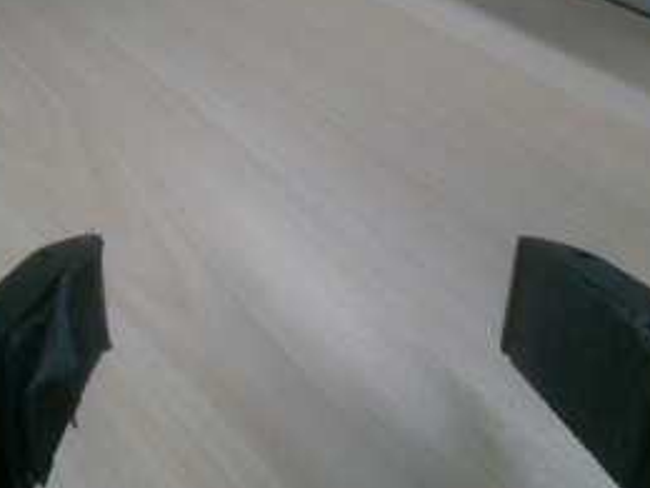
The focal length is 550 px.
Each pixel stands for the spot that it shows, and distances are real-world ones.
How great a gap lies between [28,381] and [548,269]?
78 mm

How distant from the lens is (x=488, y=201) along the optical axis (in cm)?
16.0

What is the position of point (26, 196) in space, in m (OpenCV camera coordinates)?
(-0.099, -0.016, 0.168)

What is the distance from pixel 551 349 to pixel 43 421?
76 mm

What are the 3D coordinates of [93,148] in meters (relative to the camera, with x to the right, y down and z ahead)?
(-0.079, -0.033, 0.177)

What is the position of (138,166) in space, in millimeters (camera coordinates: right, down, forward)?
(-61, -26, 172)

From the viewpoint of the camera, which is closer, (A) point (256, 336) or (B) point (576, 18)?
(A) point (256, 336)

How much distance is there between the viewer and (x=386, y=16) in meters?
0.202

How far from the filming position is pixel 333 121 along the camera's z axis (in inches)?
7.00

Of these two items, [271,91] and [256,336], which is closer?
[256,336]

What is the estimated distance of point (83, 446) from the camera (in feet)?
0.422

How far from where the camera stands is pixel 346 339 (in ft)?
0.464

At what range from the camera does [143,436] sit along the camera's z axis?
130 mm

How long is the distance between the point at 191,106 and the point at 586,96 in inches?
5.01

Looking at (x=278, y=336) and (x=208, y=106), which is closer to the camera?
(x=278, y=336)

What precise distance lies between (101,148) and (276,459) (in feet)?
0.381

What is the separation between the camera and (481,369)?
137 millimetres

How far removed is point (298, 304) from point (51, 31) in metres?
0.161

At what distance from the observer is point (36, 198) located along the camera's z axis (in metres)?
0.167

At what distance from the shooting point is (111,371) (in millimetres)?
138

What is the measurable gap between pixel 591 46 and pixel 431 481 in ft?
0.486

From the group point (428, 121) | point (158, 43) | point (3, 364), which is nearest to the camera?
point (3, 364)

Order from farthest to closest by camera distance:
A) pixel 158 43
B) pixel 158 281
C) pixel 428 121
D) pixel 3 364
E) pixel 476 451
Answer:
pixel 158 43
pixel 428 121
pixel 158 281
pixel 476 451
pixel 3 364
